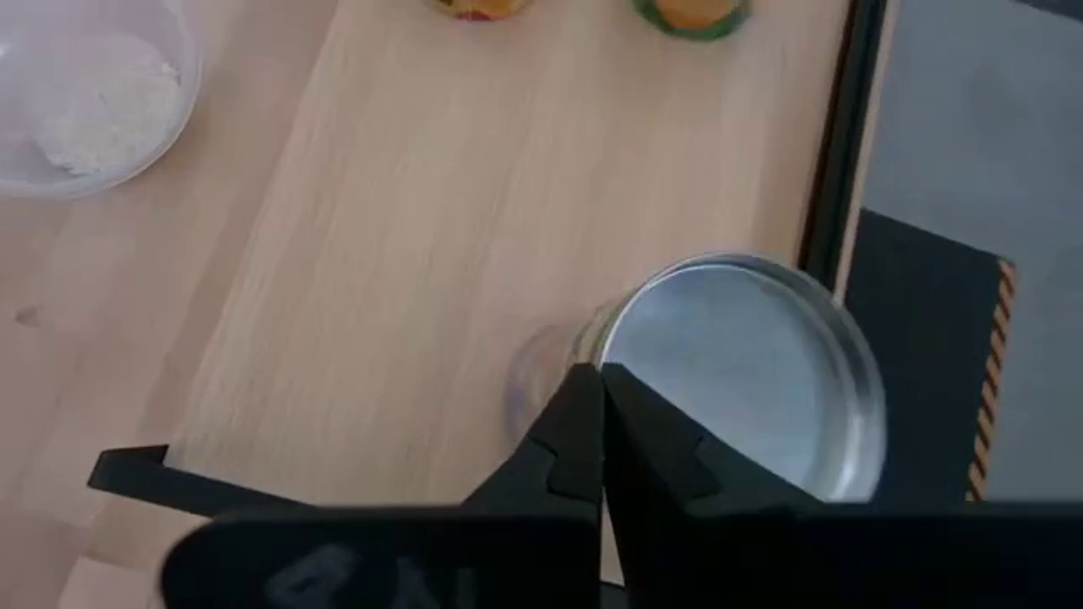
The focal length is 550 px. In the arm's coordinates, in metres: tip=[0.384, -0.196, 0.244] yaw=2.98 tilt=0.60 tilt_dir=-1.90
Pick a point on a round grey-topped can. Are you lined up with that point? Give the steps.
Round grey-topped can: at (731, 332)
Going straight down, the gripper lands at: (537, 414)
Error right in the picture ~ 0.035 m
Error up in the picture ~ 0.016 m
Picture right, in the arm's axes = (cos(yaw), sin(yaw)) = (cos(2.98), sin(2.98)) = (-0.987, 0.161)
Picture up, in the arm's axes = (-sin(yaw), cos(yaw)) = (-0.161, -0.987)
Move = error right * picture right + error up * picture up = 0.035 * (-0.987, 0.161) + 0.016 * (-0.161, -0.987) = (-0.037, -0.010) m
New position = tip + move = (0.384, -0.196) + (-0.037, -0.010) = (0.347, -0.206) m
Length of the move = sqrt((-0.037)**2 + (-0.010)**2) = 0.038 m
Lined up (within 0.02 m)? 0.038 >= 0.02, so no
